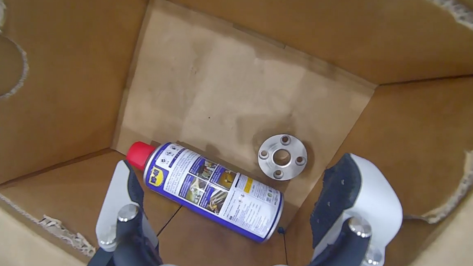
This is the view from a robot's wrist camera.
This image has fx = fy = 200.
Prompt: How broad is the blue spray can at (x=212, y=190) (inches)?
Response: Best guess: 2.3 inches.

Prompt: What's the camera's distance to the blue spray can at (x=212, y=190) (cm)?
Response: I'd estimate 21.2 centimetres.

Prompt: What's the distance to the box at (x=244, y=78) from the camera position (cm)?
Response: 23.6 centimetres or so.

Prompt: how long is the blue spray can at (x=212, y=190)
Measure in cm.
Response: Roughly 19.2 centimetres at its longest.

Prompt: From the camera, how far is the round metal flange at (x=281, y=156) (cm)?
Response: The camera is 24.2 centimetres from the round metal flange at (x=281, y=156).

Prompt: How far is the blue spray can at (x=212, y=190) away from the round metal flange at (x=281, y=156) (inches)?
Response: Somewhere around 3.7 inches.

